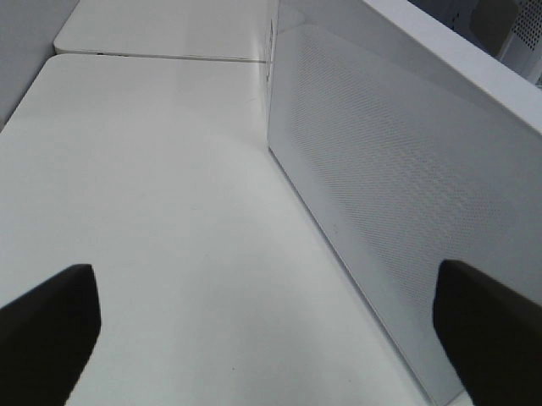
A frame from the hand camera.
Straight-line distance, the spot at pixel [297, 342] to the microwave door at [406, 187]: 18.0 centimetres.
The picture puts the spot at pixel [185, 161] at a depth of 52.9 centimetres.
The spot at pixel [236, 228] lies at a distance from the spot at pixel [314, 315] of about 12.7 centimetres.
Between the spot at pixel [314, 315] and the microwave door at [406, 187], the one closer to the camera is the microwave door at [406, 187].
The real-world distance between the spot at pixel [224, 283] and the spot at pixel [185, 161] is approximately 18.0 centimetres.
The spot at pixel [224, 283] has a depth from the camera of 41.9 centimetres.
